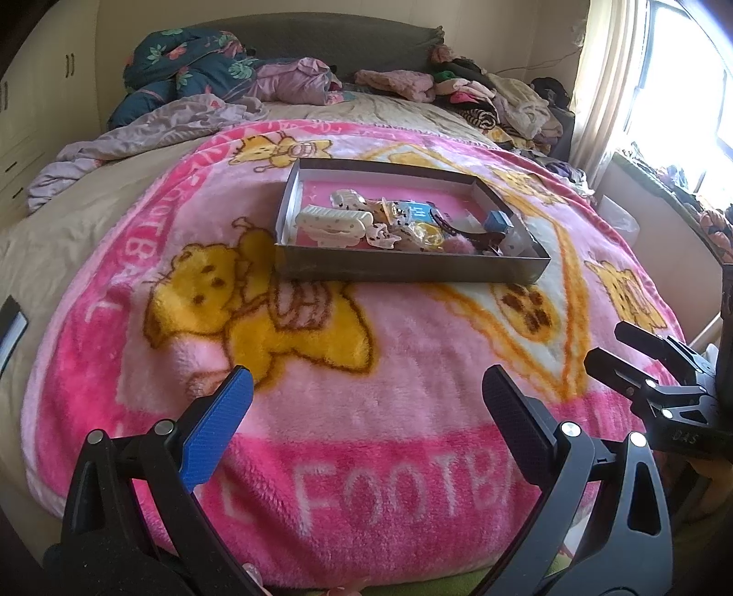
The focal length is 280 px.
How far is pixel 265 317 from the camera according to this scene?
21.9 cm

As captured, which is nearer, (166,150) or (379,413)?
(379,413)

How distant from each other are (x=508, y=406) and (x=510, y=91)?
2094 mm

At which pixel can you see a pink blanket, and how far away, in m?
[393, 390], 0.199 m

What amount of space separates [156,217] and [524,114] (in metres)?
1.924

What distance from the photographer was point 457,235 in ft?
0.906

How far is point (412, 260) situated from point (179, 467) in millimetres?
232

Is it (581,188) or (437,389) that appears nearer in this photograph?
(437,389)

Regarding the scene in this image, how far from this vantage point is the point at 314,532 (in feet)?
0.416

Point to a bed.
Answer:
[68, 239]

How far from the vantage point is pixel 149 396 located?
0.159 metres

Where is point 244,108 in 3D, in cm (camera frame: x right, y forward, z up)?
(-39.8, 72.0, 60.2)

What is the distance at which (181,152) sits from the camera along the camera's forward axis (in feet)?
1.754

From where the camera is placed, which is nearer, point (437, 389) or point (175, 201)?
point (437, 389)

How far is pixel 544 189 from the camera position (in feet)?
1.935

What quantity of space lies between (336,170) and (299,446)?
0.374 meters

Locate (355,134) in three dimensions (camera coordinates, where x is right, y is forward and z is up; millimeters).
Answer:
(-27, 636, 401)

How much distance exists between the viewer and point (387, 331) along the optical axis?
233 millimetres

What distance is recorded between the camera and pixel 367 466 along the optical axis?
0.160 m
